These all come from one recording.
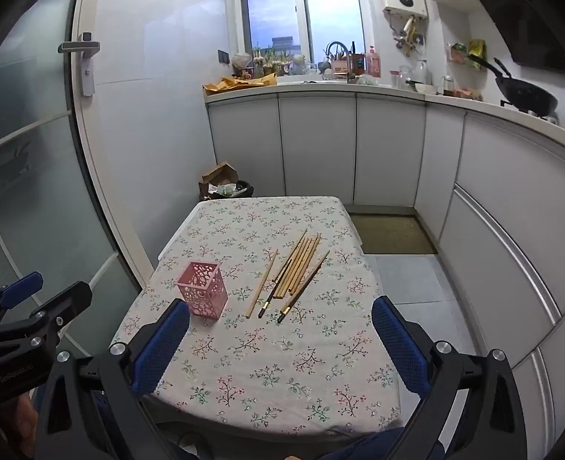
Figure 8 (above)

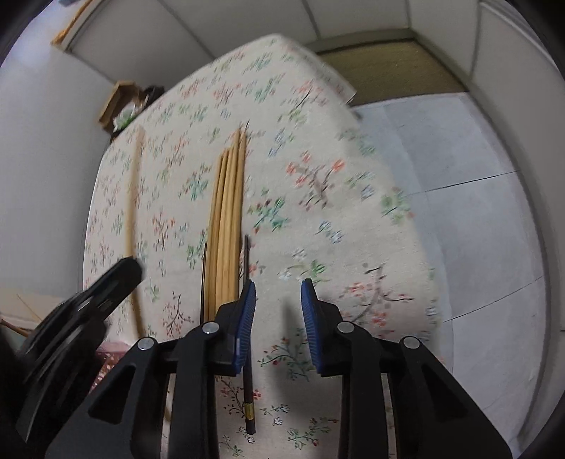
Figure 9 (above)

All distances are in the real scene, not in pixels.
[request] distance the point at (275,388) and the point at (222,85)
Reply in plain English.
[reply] 0.408 meters or so.
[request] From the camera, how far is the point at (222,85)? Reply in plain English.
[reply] The camera is 0.285 meters from the point at (222,85).
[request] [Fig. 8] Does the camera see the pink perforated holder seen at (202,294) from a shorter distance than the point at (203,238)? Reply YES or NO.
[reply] YES.
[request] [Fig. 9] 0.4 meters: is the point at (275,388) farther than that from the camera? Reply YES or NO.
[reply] NO.
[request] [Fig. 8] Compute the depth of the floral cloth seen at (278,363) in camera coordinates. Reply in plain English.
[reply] About 0.360 meters from the camera.
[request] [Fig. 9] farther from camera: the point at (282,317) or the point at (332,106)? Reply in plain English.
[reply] The farther one is the point at (332,106).
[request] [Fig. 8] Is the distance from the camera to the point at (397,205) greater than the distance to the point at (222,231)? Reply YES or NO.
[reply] YES.
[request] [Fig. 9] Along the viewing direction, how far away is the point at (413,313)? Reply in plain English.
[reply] 0.127 meters.
